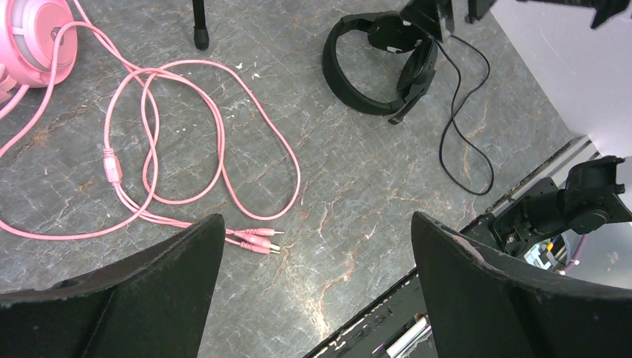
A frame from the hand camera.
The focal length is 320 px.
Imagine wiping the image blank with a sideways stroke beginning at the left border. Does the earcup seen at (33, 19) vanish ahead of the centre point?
yes
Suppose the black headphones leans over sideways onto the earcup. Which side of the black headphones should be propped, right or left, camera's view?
left
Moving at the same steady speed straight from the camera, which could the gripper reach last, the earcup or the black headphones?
the black headphones
